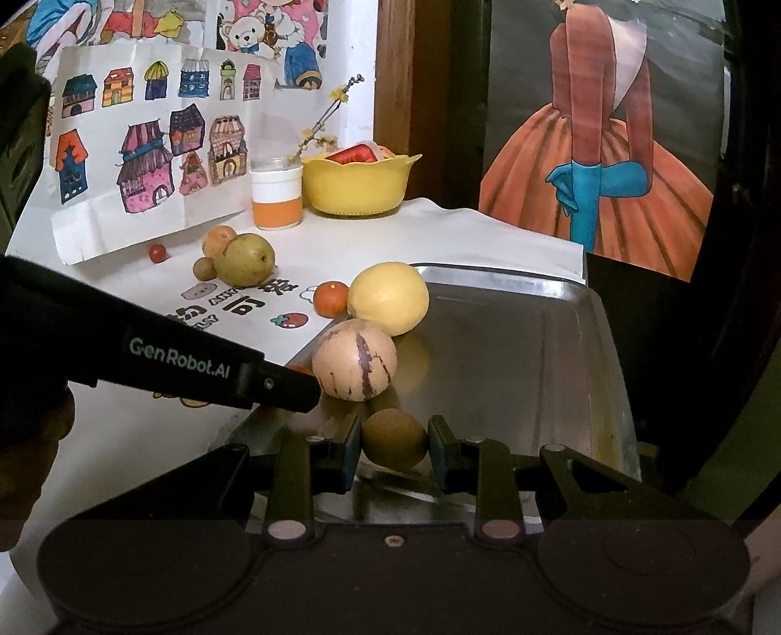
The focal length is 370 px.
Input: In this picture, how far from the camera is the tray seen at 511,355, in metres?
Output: About 0.249 m.
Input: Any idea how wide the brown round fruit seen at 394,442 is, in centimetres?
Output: It's about 2.6 cm across.
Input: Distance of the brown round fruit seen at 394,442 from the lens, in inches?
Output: Close to 5.3 in.
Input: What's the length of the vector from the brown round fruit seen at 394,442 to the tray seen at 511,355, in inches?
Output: Roughly 5.7 in.
